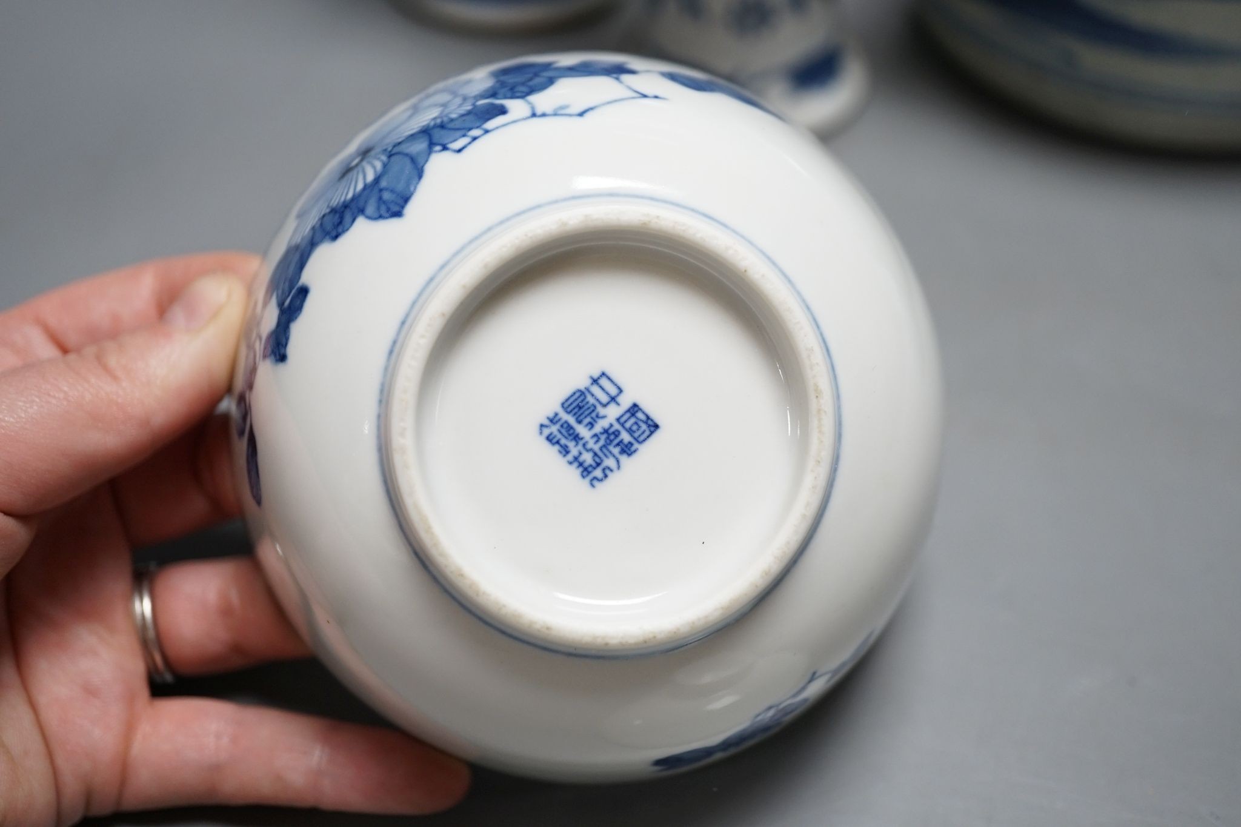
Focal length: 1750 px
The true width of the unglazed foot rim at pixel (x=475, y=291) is 68 mm.
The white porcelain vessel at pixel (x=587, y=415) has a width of 112 mm.
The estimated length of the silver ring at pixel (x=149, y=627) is 22 mm.
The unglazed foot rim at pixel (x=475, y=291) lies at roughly 263 mm from the camera.
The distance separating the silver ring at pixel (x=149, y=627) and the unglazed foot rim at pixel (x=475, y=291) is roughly 115 mm.
